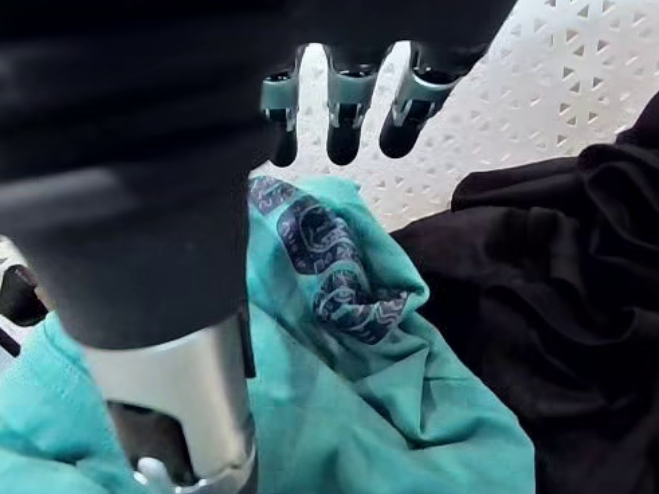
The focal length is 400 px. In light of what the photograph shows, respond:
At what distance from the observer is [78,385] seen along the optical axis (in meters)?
0.099

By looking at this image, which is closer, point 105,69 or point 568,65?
point 105,69

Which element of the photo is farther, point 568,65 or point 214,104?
point 568,65

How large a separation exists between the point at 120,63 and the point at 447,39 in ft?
0.211

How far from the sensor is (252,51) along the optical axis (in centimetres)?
5.1

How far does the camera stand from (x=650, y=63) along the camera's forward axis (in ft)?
0.707

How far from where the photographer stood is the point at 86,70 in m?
0.040

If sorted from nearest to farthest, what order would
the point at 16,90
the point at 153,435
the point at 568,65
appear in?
the point at 16,90
the point at 153,435
the point at 568,65

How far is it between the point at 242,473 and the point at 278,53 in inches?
2.74

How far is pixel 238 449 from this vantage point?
0.069 m

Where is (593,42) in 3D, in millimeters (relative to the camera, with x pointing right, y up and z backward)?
(126, 98, -209)

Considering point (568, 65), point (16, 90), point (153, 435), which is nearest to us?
point (16, 90)

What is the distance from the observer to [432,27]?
0.255 feet

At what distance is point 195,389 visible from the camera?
6.0 cm

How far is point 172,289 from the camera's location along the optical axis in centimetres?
5.4

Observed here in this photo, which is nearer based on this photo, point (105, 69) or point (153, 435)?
point (105, 69)

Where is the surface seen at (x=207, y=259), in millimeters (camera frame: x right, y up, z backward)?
(-17, -2, -55)

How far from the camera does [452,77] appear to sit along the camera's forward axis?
108 millimetres

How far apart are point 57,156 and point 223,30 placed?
24mm

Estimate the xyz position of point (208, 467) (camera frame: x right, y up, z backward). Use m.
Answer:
(-0.020, -0.038, -0.067)
